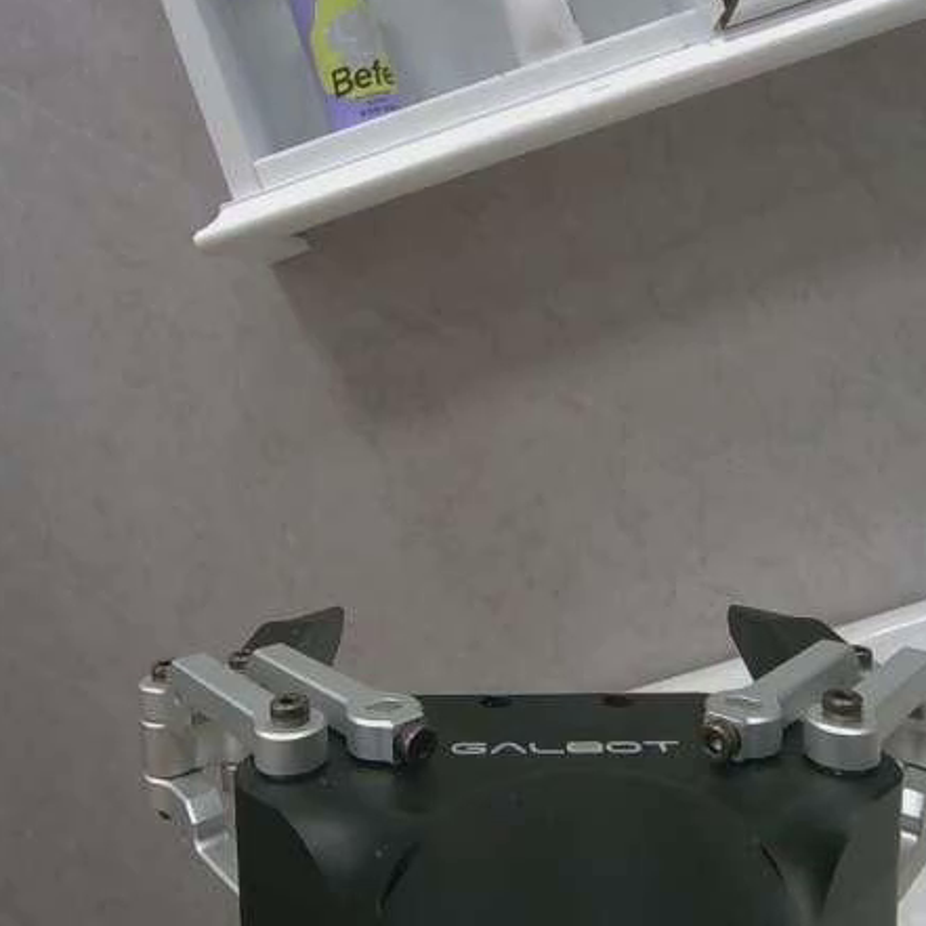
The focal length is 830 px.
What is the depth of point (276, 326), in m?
0.41
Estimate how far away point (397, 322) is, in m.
0.41
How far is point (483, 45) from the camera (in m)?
0.38
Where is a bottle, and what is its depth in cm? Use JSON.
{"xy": [330, 7], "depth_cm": 33.1}
